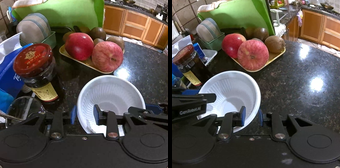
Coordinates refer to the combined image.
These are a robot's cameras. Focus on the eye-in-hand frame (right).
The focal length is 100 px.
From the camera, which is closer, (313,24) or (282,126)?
(282,126)

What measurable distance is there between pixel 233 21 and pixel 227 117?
0.45 meters

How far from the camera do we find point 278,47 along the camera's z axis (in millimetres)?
266

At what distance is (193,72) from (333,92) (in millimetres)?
358

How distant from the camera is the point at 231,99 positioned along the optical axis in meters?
0.23

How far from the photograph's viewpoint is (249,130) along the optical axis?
7.14 inches

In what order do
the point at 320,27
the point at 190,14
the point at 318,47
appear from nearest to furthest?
the point at 190,14
the point at 320,27
the point at 318,47

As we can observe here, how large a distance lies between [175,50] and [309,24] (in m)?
2.26

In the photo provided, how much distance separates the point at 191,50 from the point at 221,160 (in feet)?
0.73

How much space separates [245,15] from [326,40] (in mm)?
2192

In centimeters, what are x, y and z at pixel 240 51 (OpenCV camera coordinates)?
(-3.7, -7.8, 22.0)

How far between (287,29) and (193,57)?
0.94 meters

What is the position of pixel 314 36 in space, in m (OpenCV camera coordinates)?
(1.350, -1.077, 1.704)

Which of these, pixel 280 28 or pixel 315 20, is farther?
pixel 315 20

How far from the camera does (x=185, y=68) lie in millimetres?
179

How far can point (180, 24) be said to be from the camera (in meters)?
0.48

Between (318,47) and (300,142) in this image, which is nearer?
(300,142)

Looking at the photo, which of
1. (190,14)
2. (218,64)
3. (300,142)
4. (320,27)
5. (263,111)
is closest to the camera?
(300,142)

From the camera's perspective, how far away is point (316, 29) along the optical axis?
1538 millimetres

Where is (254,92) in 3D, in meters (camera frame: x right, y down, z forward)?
(-0.002, 0.016, 0.175)

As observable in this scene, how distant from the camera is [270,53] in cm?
28.7

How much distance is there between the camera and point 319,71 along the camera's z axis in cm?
23.5

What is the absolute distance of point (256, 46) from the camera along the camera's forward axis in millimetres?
210
